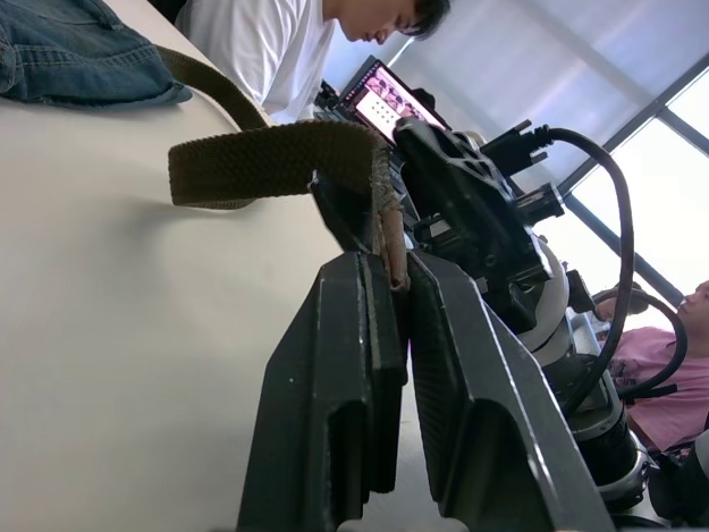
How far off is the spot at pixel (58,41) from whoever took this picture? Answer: Its depth is about 30.3 cm.
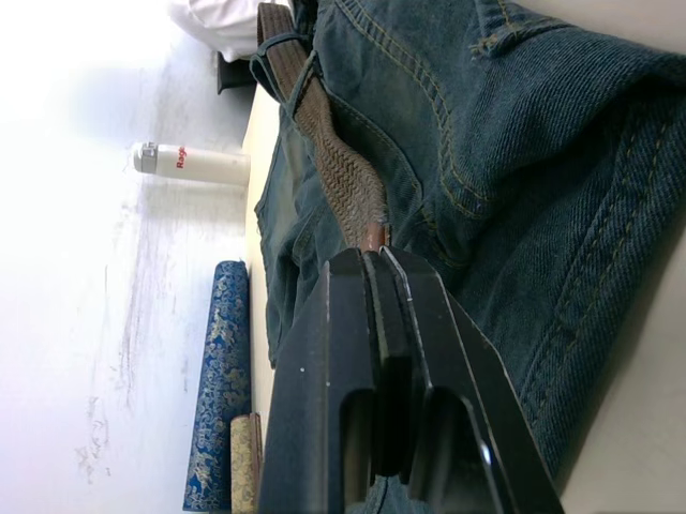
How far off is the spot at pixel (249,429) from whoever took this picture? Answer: Its depth is about 56.7 cm.
